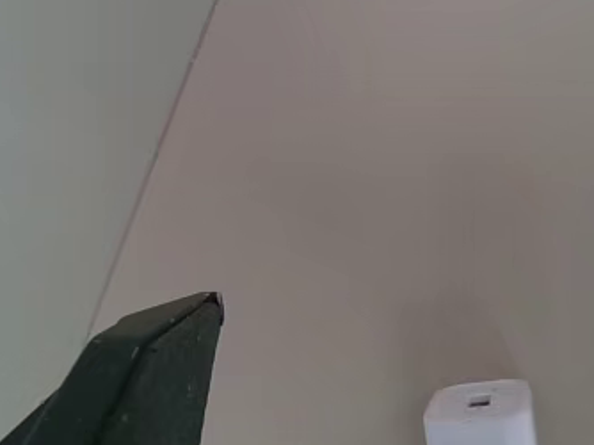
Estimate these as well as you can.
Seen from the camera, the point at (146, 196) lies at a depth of 8 inches.
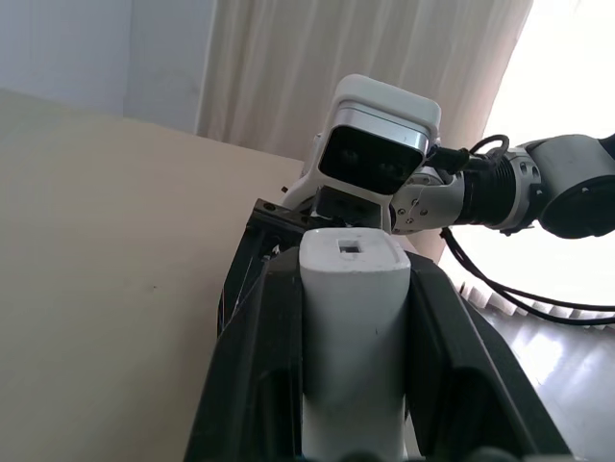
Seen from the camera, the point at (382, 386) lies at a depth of 3 inches.
